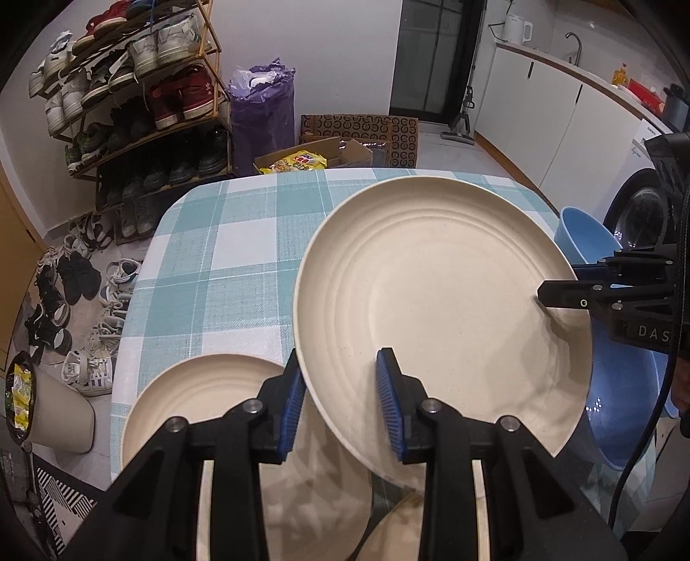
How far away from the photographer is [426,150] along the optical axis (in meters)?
1.43

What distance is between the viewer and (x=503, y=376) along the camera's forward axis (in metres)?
0.13

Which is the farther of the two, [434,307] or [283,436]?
[434,307]

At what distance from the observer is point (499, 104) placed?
123.7 cm

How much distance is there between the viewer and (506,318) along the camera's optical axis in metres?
0.14

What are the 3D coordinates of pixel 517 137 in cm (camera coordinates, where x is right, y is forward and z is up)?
(109.4, 119.9, 93.6)

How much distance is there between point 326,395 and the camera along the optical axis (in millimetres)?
106

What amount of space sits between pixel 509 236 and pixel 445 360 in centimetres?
10.8

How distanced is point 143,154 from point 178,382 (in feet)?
3.31

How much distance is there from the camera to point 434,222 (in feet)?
0.57

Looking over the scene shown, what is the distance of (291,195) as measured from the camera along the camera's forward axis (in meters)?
0.35

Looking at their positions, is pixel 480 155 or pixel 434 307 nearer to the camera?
pixel 434 307

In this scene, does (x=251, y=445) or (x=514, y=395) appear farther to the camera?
(x=514, y=395)

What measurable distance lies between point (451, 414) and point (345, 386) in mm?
57

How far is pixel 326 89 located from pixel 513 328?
3.401 ft

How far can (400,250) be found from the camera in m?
0.16

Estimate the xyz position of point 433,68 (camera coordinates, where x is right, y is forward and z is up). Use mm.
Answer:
(597, 1228, 1435)

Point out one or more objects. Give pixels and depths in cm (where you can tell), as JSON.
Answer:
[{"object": "shoe rack", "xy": [138, 95]}, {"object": "smaller cream plate", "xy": [199, 397], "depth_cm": 17.9}, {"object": "checked table", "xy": [224, 259], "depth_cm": 27.4}, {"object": "large cream plate", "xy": [440, 302], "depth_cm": 15.0}, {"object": "purple bag", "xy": [263, 112], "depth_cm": 58.3}]
